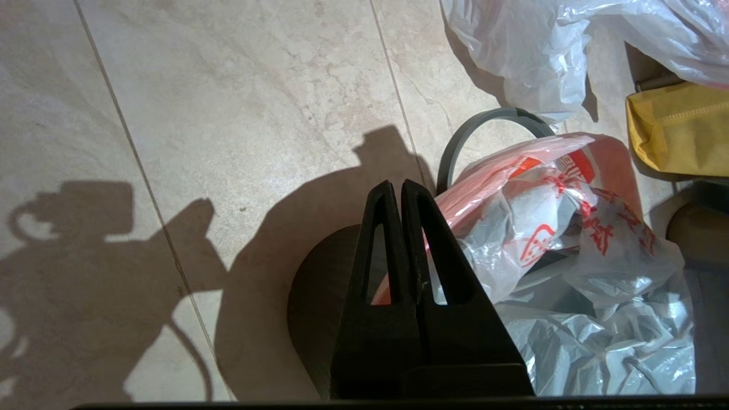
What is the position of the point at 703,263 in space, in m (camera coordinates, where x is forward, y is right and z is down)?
(0.669, 0.618, 0.101)

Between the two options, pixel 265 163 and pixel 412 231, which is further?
pixel 265 163

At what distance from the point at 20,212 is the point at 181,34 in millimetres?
214

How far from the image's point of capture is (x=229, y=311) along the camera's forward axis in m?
0.385

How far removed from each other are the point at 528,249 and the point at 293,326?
0.299 metres

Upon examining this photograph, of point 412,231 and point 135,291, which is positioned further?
point 135,291

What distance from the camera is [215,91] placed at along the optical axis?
0.380 meters

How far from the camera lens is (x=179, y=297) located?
366mm

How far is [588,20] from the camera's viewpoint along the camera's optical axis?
42.7 centimetres

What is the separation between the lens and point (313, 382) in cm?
41.1

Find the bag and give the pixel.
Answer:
(569, 228)

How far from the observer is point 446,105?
1.654 ft

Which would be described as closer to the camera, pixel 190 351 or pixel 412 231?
pixel 412 231

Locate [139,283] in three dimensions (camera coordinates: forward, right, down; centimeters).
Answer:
(35.1, -21.4, 7.2)

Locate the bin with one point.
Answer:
(319,319)

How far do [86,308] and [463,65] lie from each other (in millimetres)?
520

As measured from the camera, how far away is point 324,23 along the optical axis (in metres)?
0.431

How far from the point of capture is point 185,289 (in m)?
0.369

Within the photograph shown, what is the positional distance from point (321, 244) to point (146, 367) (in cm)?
20.7
